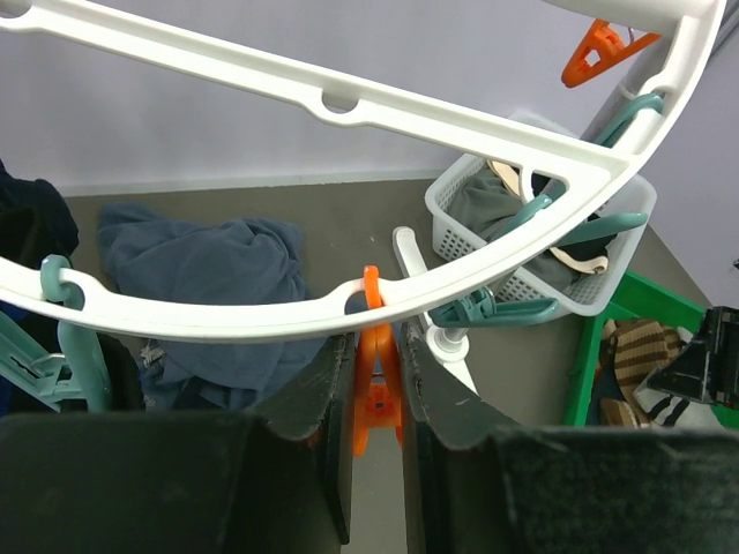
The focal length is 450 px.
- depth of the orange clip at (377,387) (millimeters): 131
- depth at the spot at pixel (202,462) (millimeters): 32
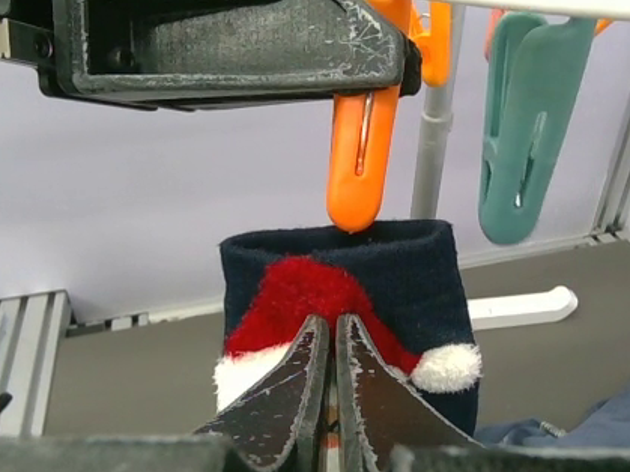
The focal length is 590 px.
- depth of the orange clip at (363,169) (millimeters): 149
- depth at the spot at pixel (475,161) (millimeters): 723
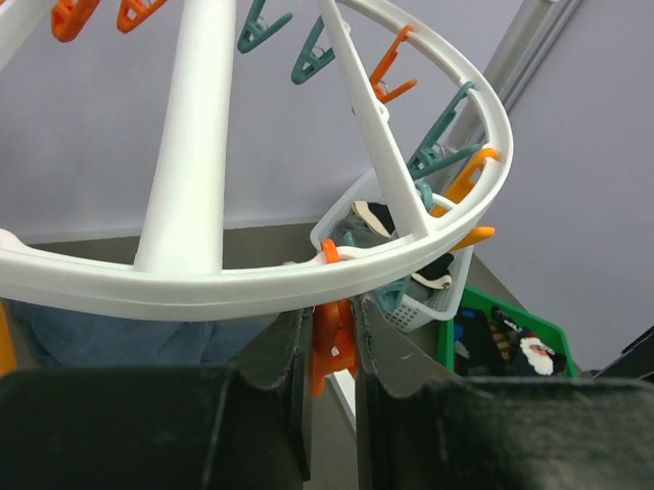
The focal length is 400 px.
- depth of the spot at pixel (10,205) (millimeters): 565
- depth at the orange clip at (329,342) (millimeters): 124
